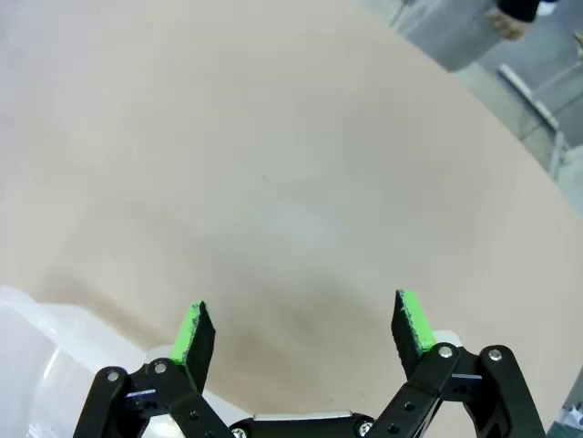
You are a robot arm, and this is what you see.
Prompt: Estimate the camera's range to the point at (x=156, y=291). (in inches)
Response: I'd estimate 9.1 inches.

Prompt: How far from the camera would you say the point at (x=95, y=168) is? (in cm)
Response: Its depth is about 23.3 centimetres.

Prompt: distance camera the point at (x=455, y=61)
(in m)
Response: It's roughly 0.754 metres from the lens.

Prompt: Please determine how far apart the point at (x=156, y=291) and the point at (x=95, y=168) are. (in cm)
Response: 11.2 centimetres or so.

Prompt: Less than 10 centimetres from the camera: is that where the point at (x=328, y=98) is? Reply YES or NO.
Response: NO

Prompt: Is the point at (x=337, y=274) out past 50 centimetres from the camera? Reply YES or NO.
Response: NO

